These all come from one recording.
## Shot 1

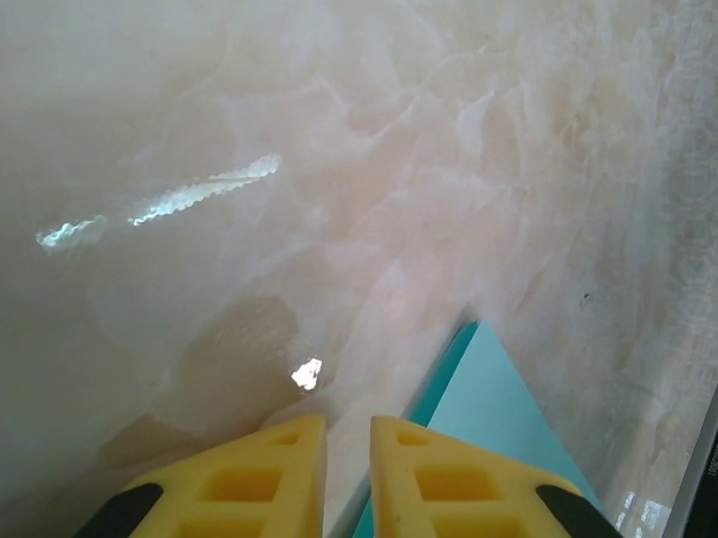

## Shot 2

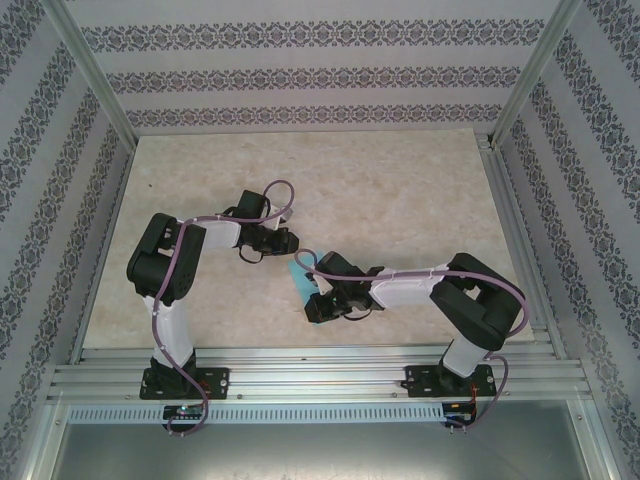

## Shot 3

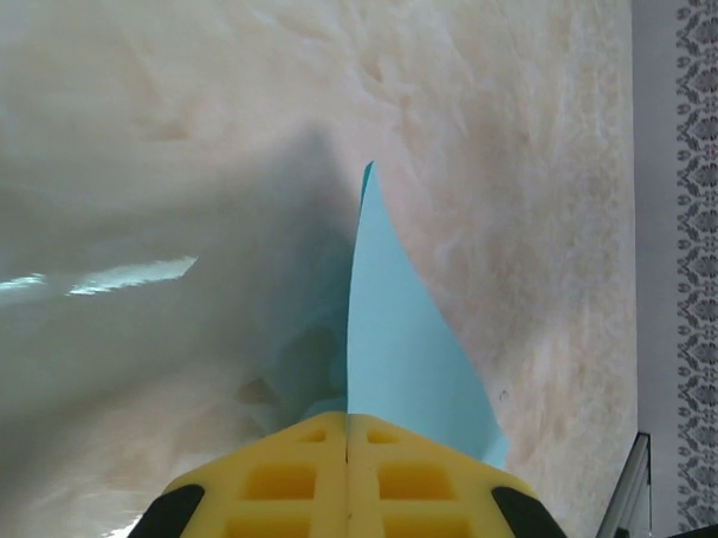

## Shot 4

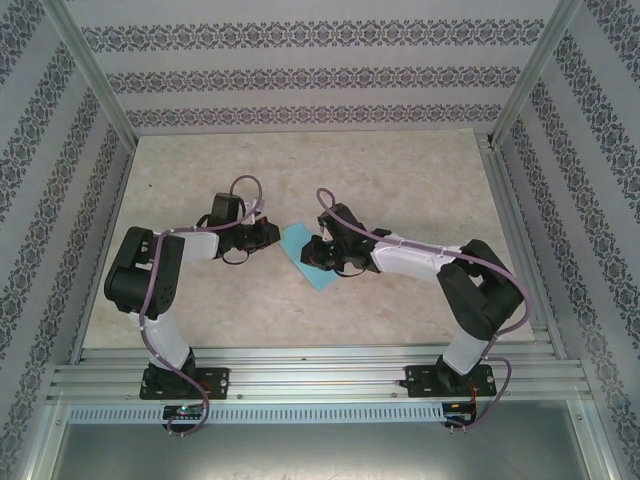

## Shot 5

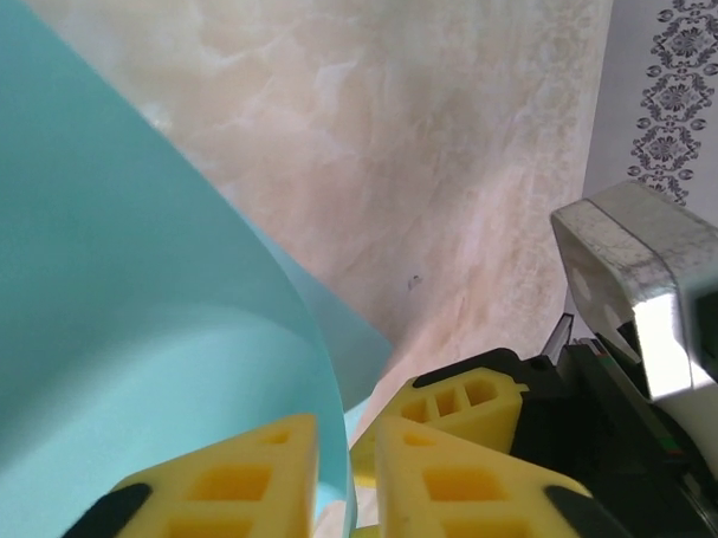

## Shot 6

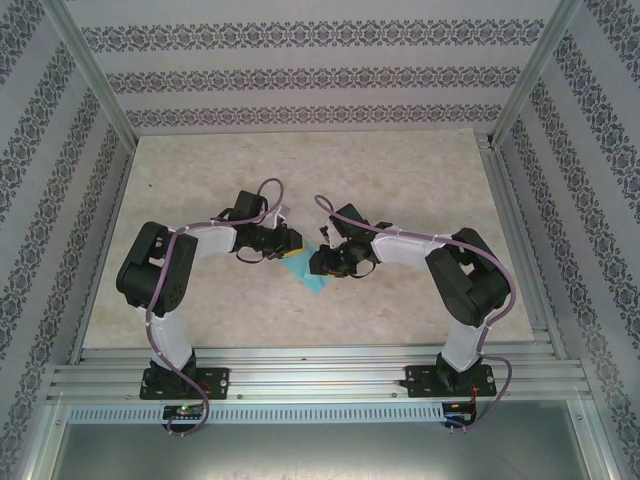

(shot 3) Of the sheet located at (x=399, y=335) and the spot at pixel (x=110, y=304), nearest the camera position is the spot at pixel (x=110, y=304).
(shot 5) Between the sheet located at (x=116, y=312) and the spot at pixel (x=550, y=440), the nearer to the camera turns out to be the sheet located at (x=116, y=312).
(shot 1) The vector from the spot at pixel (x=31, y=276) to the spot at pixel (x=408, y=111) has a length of 85 mm.
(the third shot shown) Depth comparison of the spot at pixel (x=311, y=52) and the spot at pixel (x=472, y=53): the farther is the spot at pixel (x=472, y=53).
